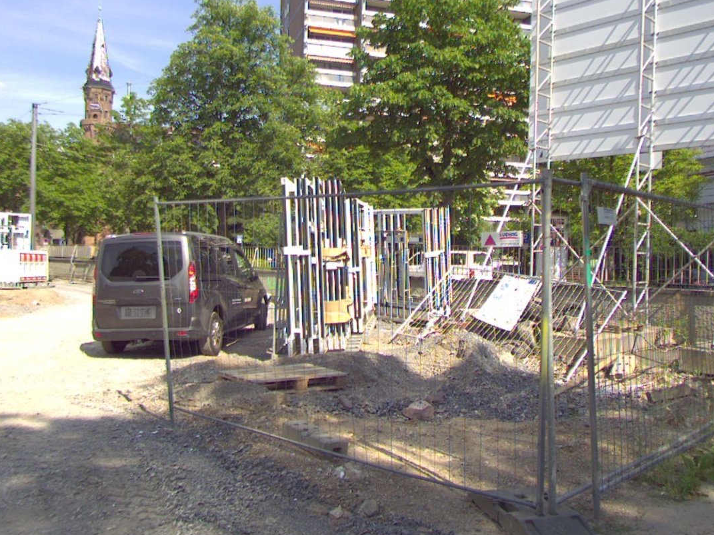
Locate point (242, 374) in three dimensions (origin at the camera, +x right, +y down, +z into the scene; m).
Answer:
(-1.20, 1.07, 6.81)

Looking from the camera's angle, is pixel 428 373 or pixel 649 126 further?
pixel 649 126

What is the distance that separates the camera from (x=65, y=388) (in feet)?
23.9

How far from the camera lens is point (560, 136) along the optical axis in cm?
1349

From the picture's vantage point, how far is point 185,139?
29.5m

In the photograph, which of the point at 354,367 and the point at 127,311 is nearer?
the point at 354,367

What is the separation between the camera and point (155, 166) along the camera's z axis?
28759 millimetres

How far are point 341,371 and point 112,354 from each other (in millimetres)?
4264

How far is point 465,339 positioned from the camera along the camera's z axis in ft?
28.7

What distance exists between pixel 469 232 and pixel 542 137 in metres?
43.7

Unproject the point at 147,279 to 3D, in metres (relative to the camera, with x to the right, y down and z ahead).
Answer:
(-3.00, 0.17, 9.30)

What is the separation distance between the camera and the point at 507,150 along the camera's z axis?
1838 centimetres

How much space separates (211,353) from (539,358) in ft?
16.2

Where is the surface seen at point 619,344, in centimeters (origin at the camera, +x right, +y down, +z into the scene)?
(404, 115, 1046)

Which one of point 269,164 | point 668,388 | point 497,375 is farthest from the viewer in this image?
point 269,164

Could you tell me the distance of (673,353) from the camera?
423 inches

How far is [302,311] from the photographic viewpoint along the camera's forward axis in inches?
347

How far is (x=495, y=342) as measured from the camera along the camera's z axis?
1055 centimetres

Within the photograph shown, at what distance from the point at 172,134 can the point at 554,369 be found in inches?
966

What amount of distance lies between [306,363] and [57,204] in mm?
40331

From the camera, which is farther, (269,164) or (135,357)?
(269,164)

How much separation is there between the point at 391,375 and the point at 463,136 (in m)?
15.3

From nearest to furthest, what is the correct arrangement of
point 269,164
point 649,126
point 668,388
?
point 668,388
point 649,126
point 269,164
